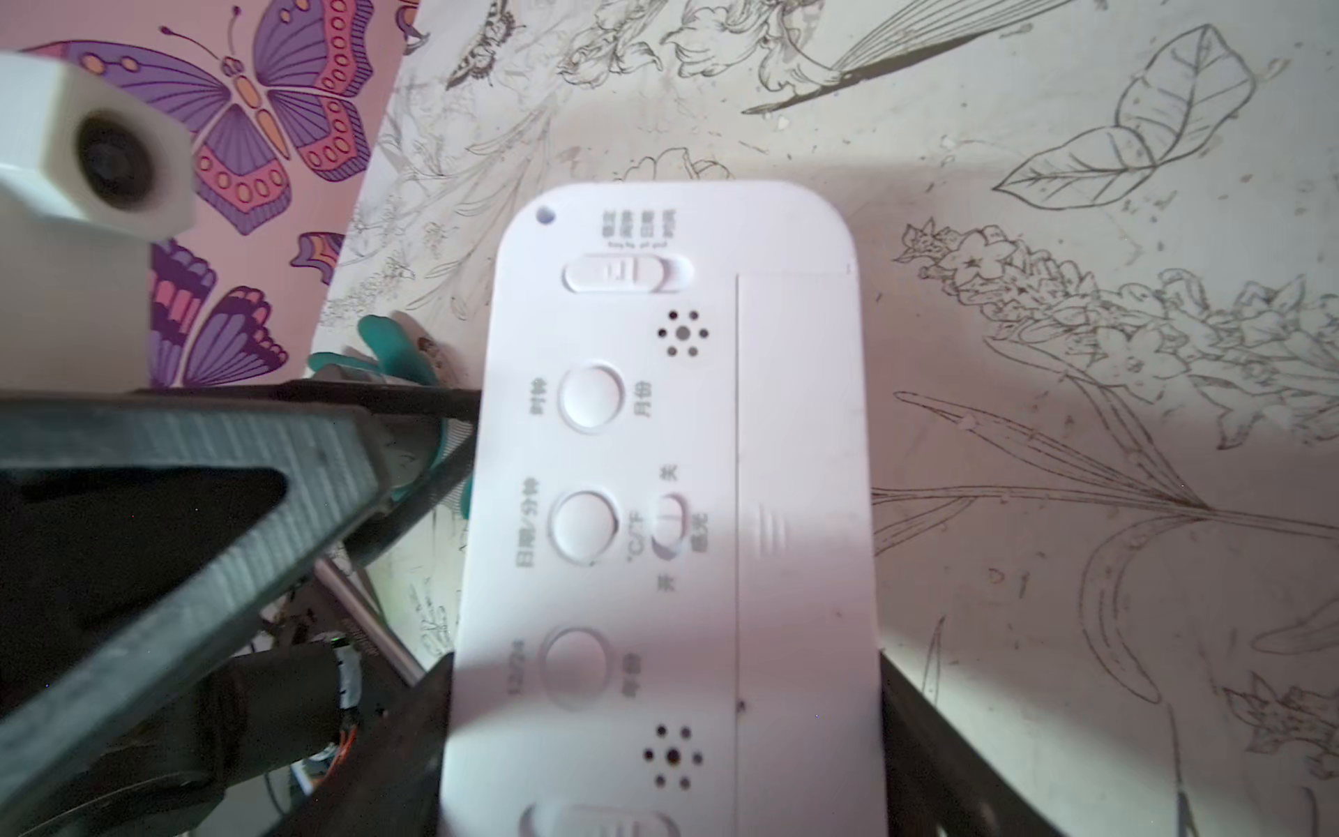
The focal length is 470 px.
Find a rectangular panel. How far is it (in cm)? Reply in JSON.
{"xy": [796, 434], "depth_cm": 8.8}
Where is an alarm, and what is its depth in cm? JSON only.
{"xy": [674, 471], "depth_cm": 8.9}
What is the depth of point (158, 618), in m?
0.072
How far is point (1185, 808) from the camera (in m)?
0.123
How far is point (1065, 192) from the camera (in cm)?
15.8
